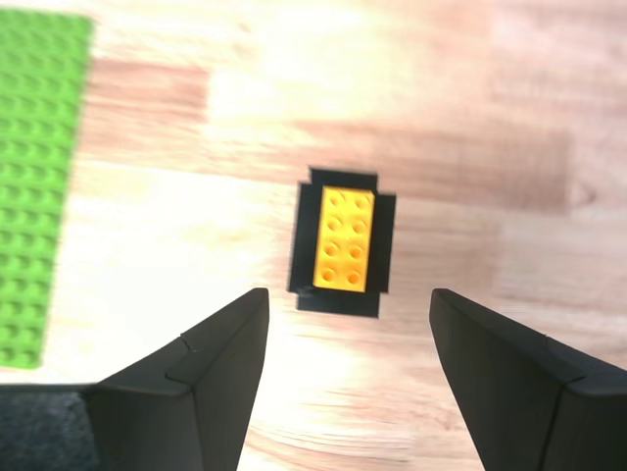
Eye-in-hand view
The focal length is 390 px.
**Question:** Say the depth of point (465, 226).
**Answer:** 27.6 centimeters

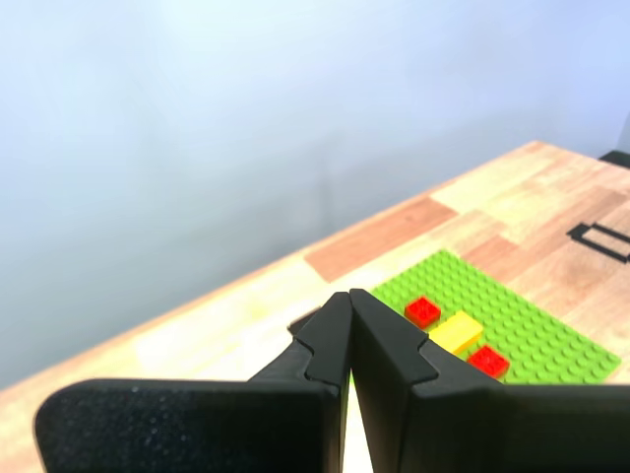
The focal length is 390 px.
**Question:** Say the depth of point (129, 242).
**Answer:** 100.9 centimeters

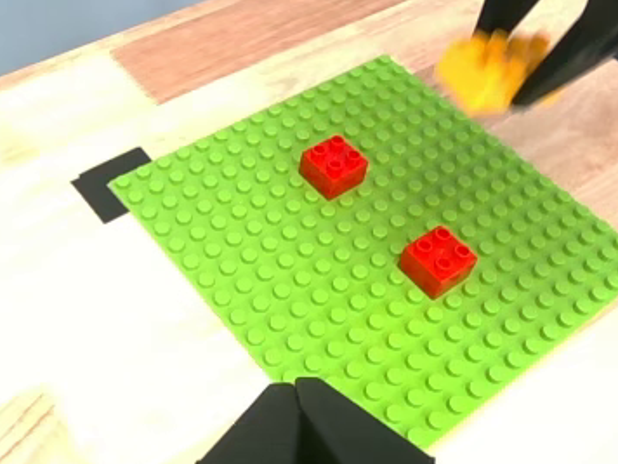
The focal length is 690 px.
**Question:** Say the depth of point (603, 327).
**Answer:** 42.6 centimeters

